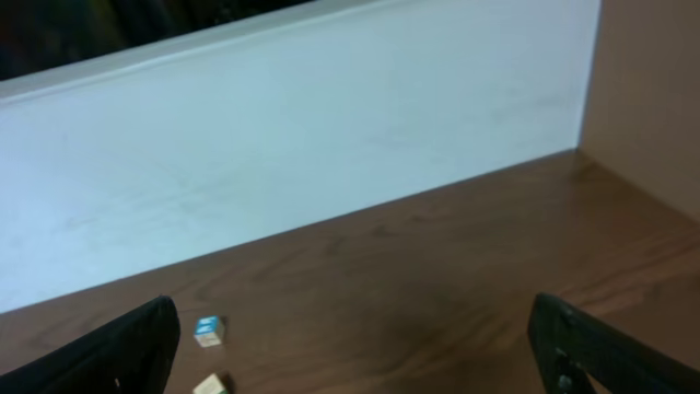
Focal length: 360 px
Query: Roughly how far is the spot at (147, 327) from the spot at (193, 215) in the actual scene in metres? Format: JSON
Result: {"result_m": 0.600}
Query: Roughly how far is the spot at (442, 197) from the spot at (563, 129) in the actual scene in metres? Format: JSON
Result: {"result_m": 0.288}
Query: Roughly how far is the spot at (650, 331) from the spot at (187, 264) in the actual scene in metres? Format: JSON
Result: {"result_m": 0.717}
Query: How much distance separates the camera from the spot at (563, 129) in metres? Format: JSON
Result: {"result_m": 0.714}
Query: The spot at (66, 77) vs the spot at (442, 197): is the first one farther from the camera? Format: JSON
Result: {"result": false}
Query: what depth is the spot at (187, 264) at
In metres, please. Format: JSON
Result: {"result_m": 0.678}
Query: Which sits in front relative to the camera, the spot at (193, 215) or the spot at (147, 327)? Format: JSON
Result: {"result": "spot at (147, 327)"}
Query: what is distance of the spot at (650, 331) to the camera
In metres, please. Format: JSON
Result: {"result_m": 0.421}
